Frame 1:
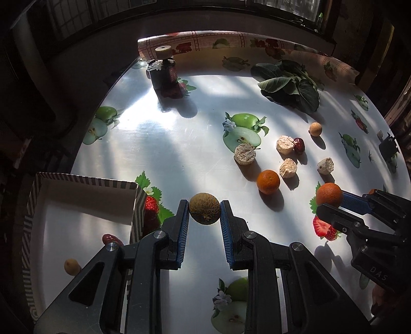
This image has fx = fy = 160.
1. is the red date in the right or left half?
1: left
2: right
2
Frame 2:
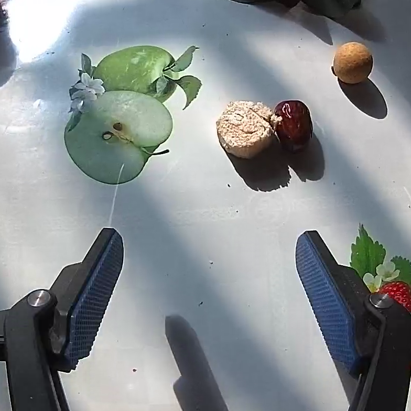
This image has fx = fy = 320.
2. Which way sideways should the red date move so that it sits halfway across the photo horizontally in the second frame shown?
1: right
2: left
2
